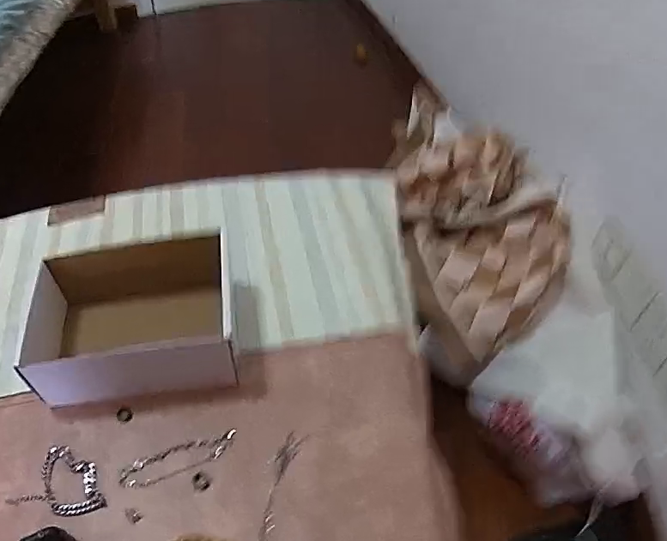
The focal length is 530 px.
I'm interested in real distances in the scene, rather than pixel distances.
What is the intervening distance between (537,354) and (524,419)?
129 millimetres

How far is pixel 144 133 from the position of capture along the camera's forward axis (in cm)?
151.4

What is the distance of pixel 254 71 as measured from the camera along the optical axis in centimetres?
176.8

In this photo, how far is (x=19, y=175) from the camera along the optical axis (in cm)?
140.4

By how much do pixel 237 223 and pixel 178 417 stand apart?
0.774ft

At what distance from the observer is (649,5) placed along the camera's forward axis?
0.632 metres

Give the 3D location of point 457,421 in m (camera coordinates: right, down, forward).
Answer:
(0.222, 0.261, 0.892)

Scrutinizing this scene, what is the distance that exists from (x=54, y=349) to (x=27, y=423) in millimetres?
74

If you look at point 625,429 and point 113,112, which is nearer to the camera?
point 625,429

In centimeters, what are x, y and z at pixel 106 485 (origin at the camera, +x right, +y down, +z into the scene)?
(-18.5, 16.6, 37.3)

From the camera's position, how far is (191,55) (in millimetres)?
1888

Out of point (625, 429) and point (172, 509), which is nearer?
point (172, 509)

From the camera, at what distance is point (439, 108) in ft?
3.787

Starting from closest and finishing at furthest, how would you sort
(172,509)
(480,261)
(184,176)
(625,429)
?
(172,509) < (625,429) < (480,261) < (184,176)

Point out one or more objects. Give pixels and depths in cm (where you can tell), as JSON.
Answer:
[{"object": "thin necklace", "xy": [284, 456]}, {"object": "open cardboard box", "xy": [135, 324], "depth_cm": 47.8}, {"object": "crumpled paper bag", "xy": [487, 221], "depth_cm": 90.8}, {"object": "silver chain bracelet", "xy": [75, 483]}, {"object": "thinner silver chain", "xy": [173, 461]}]

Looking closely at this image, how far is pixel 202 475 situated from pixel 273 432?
6.8 cm

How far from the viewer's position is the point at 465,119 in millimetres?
1385

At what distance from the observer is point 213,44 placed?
6.389 ft
